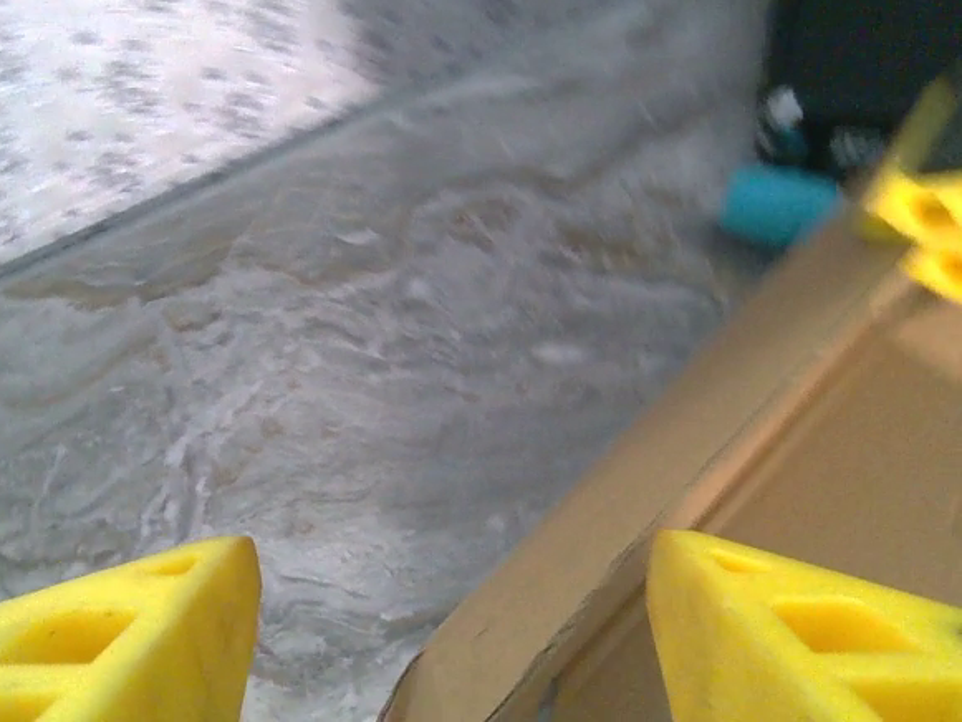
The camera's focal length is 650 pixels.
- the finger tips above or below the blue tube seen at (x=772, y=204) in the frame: below
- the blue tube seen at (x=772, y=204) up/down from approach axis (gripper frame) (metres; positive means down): 0.031
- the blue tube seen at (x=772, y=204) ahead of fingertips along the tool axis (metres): 0.319
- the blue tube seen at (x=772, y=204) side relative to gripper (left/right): right
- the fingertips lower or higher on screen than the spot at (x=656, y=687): higher
